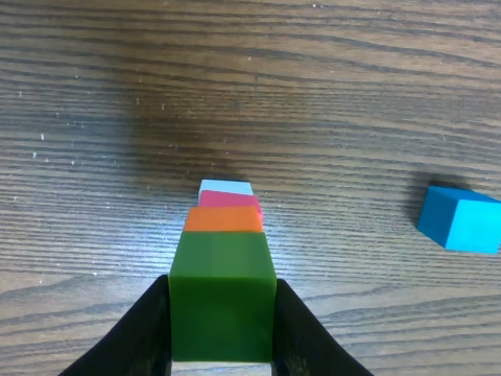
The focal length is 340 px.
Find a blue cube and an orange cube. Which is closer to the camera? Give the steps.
Blue cube: at (463, 218), depth ≈ 16.1 cm
Orange cube: at (222, 218), depth ≈ 12.0 cm
Comparison: 12.0 < 16.1
Answer: orange cube
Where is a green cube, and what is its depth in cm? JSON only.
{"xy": [222, 274], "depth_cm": 8.3}
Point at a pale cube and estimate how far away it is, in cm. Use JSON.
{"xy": [228, 187], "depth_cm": 16.8}
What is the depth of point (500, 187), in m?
0.184
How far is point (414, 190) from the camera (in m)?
0.184
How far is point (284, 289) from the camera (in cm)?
8.6
